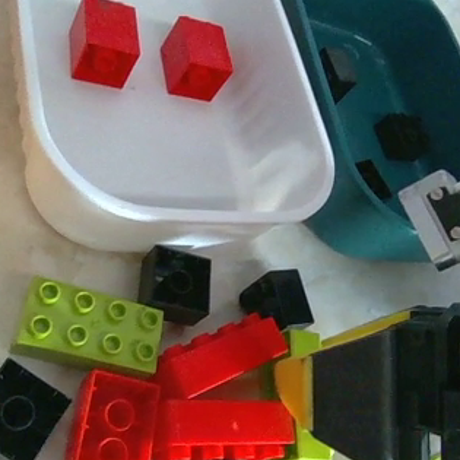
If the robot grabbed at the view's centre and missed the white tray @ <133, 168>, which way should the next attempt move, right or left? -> left
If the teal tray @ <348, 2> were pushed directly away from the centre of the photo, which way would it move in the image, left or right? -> right
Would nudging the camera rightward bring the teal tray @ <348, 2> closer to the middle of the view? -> yes
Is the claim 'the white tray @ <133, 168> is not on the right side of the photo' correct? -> yes
